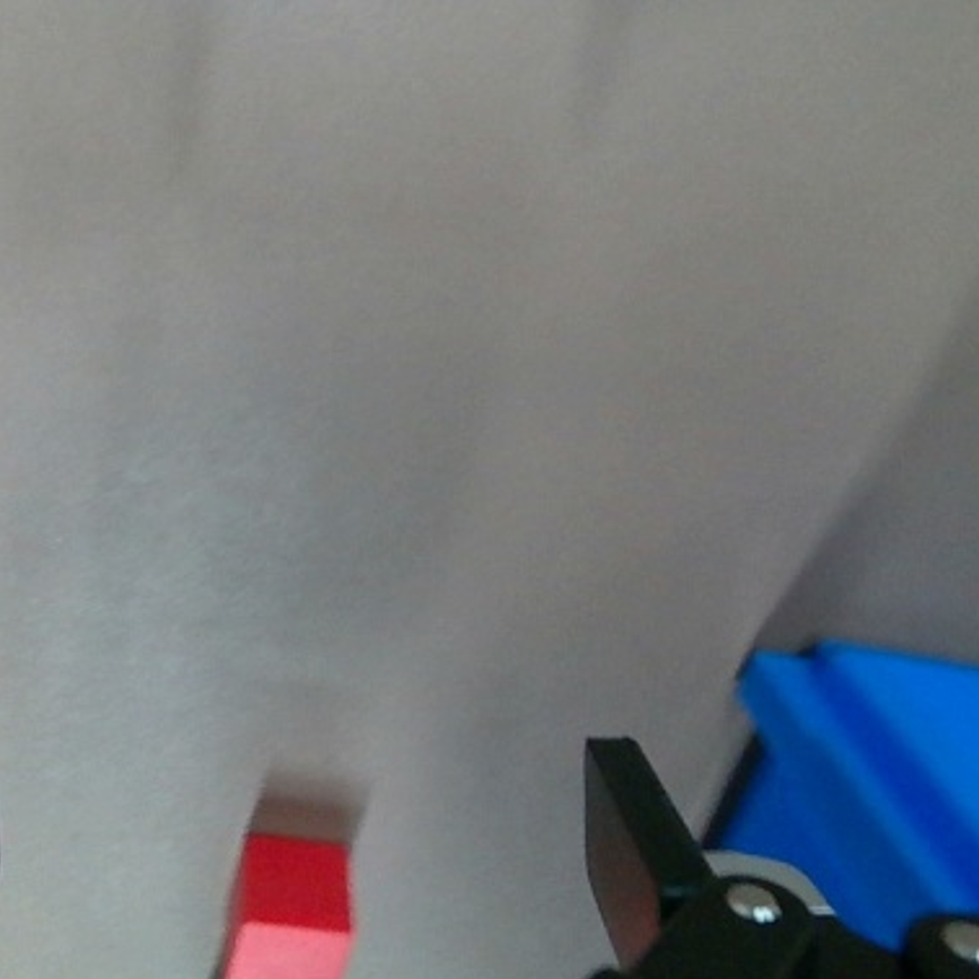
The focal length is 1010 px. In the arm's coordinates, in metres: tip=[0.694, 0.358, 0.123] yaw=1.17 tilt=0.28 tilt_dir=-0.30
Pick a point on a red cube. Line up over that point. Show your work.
Red cube: pixel (288, 931)
Going straight down, the gripper lands at: (298, 438)
Gap right in the image ~ -0.007 m
Gap up in the image ~ -0.145 m
Image right, in the arm's axes = (cos(yaw), sin(yaw)) = (cos(1.17), sin(1.17)) = (0.390, 0.921)
Image up, in the arm's axes = (-sin(yaw), cos(yaw)) = (-0.921, 0.390)
Move = gap right * image right + gap up * image up = -0.007 * (0.390, 0.921) + (-0.145) * (-0.921, 0.390) = (0.131, -0.063) m
New position = tip + move = (0.694, 0.358) + (0.131, -0.063) = (0.825, 0.295) m
Length of the move = sqrt(0.131**2 + (-0.063)**2) = 0.145 m
Already lined up (within 0.02 m)? 0.145 >= 0.02, so no
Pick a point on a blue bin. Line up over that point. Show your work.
Blue bin: pixel (923, 783)
Going straight down, the gripper lands at: (298, 438)
Gap right in the image ~ 0.154 m
Gap up in the image ~ -0.069 m
Image right, in the arm's axes = (cos(yaw), sin(yaw)) = (cos(1.17), sin(1.17)) = (0.390, 0.921)
Image up, in the arm's axes = (-sin(yaw), cos(yaw)) = (-0.921, 0.390)
Move = gap right * image right + gap up * image up = 0.154 * (0.390, 0.921) + (-0.069) * (-0.921, 0.390) = (0.124, 0.115) m
New position = tip + move = (0.694, 0.358) + (0.124, 0.115) = (0.818, 0.473) m
Length of the move = sqrt(0.124**2 + 0.115**2) = 0.169 m
Already lined up (within 0.02 m)? 0.169 >= 0.02, so no
